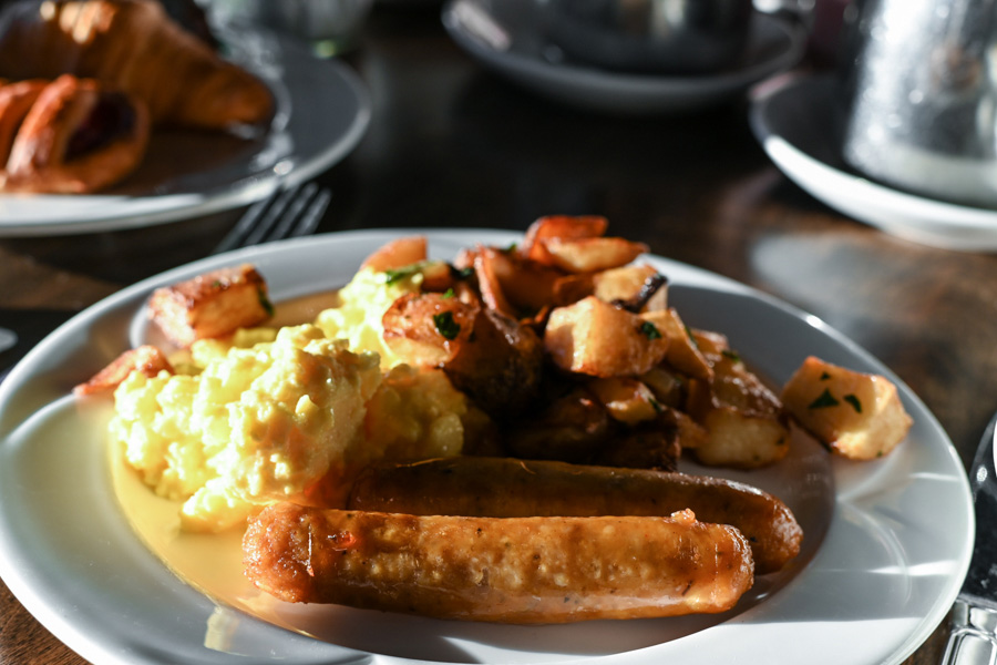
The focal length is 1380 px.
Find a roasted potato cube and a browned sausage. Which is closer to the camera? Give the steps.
Roasted potato cube: pixel (735, 410), depth ≈ 33.0 cm
Browned sausage: pixel (496, 565), depth ≈ 27.4 cm
Depths: 27.4 < 33.0
Closer to the camera: browned sausage
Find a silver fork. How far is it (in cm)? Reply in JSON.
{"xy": [278, 217], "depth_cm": 45.5}
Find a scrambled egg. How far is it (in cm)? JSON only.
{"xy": [284, 413], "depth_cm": 29.2}
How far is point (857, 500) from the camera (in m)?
0.317
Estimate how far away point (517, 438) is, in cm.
32.1
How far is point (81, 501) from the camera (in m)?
0.297
